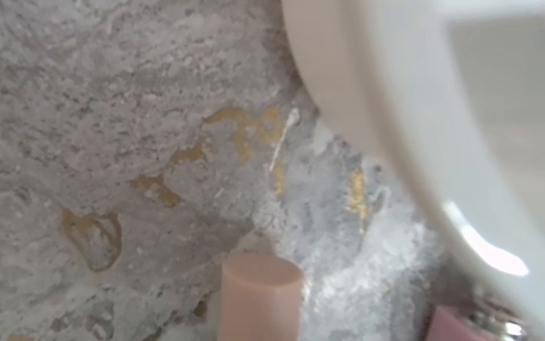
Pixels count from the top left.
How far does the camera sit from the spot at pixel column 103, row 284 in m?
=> 0.096
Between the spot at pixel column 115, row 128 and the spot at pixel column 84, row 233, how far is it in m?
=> 0.025
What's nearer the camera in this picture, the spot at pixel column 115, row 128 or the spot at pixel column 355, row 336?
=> spot at pixel column 115, row 128
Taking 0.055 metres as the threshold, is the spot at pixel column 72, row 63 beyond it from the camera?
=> Yes.
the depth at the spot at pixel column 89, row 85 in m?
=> 0.087
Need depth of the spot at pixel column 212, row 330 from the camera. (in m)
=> 0.105
